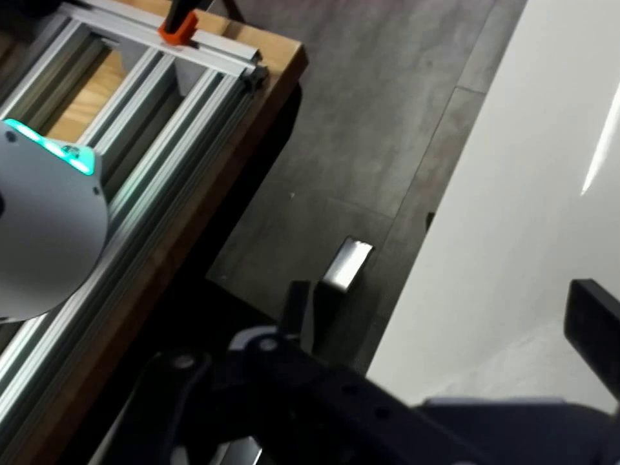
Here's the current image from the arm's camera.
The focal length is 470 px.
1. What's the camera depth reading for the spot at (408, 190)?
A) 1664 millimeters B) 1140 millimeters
B) 1140 millimeters
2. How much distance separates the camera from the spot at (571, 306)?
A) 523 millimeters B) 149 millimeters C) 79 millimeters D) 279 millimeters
B) 149 millimeters
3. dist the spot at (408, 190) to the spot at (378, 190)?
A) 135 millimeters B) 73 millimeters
B) 73 millimeters
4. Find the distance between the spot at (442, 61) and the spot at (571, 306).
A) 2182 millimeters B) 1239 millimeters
B) 1239 millimeters
